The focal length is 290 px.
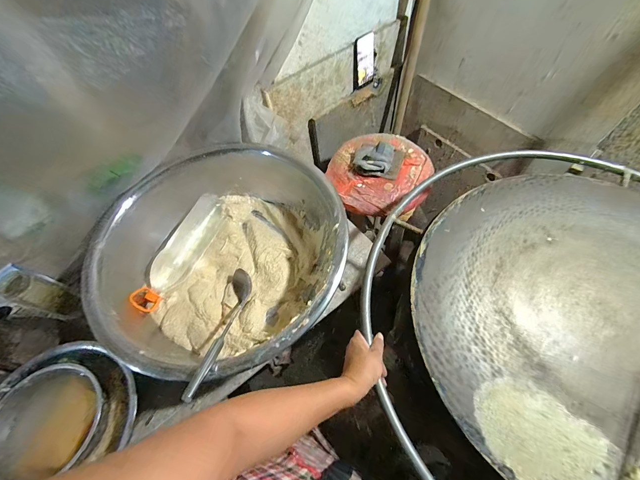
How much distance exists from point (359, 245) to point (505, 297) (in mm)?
398

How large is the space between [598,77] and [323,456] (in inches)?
43.04

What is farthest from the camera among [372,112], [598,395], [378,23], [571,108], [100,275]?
[372,112]

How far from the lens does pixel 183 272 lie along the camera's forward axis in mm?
787

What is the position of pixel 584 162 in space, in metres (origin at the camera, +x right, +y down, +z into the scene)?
(0.661, -0.194, 0.728)

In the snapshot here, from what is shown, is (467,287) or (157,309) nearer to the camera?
(467,287)

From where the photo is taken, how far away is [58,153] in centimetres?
69.5

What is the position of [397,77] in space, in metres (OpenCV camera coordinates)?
(0.302, -0.635, 1.145)

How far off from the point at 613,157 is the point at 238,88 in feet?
3.367

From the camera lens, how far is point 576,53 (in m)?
0.752

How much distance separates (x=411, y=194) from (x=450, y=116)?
23.97 inches

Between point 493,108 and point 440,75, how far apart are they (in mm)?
231

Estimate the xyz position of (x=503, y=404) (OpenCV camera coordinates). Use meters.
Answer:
(0.288, 0.259, 0.454)

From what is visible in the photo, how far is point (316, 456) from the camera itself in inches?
19.62

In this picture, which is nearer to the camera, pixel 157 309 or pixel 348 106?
pixel 157 309

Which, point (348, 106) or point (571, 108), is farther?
point (348, 106)

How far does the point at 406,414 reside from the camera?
74.6 cm

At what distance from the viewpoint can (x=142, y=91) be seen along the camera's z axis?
0.660 metres

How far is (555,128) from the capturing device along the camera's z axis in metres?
0.885

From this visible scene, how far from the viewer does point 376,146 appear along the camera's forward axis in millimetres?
895

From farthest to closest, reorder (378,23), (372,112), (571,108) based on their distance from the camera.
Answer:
(372,112), (378,23), (571,108)

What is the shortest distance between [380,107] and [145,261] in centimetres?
100.4

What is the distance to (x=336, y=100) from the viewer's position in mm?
1042
